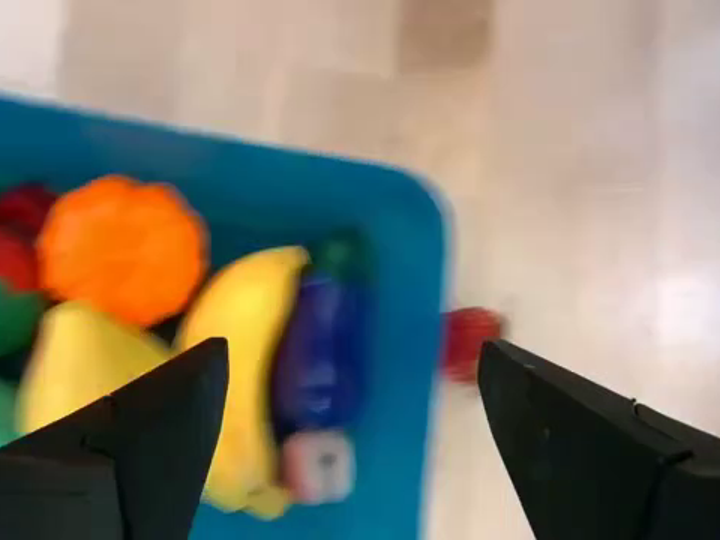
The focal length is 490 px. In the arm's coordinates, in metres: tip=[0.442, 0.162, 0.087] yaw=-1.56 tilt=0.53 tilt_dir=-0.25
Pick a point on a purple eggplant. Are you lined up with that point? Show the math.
Purple eggplant: at (315, 353)
Where the gripper would land: (317, 358)
Error right in the picture ≈ -0.001 m
Error up in the picture ≈ 0.001 m
Picture right, in the arm's axes = (cos(yaw), sin(yaw)) = (cos(-1.56), sin(-1.56)) = (0.011, -1.000)
Picture up, in the arm's axes = (-sin(yaw), cos(yaw)) = (1.000, 0.011)
Move = error right · picture right + error up · picture up = -0.001 · (0.011, -1.000) + 0.001 · (1.000, 0.011) = (0.001, 0.001) m
New position = tip + move = (0.442, 0.162) + (0.001, 0.001) = (0.443, 0.163) m
Length of the move = √(0.001² + 0.001²) = 0.001 m
Lined up (within 0.02 m)? 0.001 < 0.02, so yes
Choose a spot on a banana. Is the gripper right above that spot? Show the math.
Banana: at (240, 345)
Where the gripper would land: (317, 358)
Error right in the picture ≈ -0.026 m
Error up in the picture ≈ 0.003 m
Picture right, in the arm's axes = (cos(yaw), sin(yaw)) = (cos(-1.56), sin(-1.56)) = (0.011, -1.000)
Picture up, in the arm's axes = (-sin(yaw), cos(yaw)) = (1.000, 0.011)
Move = error right · picture right + error up · picture up = -0.026 · (0.011, -1.000) + 0.003 · (1.000, 0.011) = (0.003, 0.026) m
New position = tip + move = (0.442, 0.162) + (0.003, 0.026) = (0.445, 0.188) m
Length of the move = √(0.003² + 0.026²) = 0.026 m
Lined up (within 0.02 m)? 0.026 ≥ 0.02, so no
